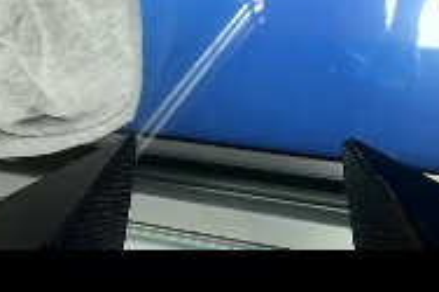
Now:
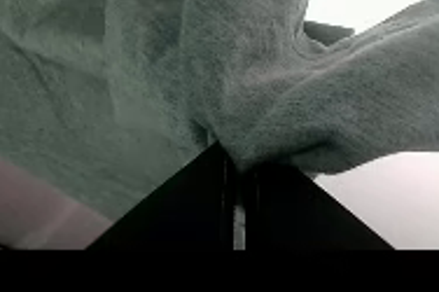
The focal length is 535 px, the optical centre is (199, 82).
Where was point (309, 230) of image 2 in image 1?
on the gripper
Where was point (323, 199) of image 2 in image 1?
on the gripper
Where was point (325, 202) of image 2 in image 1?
on the gripper
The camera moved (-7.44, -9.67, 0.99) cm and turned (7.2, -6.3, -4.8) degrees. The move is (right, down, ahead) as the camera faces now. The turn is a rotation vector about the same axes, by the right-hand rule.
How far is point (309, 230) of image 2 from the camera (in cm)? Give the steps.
Match in image 1: it moves with the camera, so can't triangulate
Estimated depth ≈ 10.9 cm
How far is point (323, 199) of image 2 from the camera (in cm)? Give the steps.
Match in image 1: it moves with the camera, so can't triangulate
Estimated depth ≈ 12.5 cm
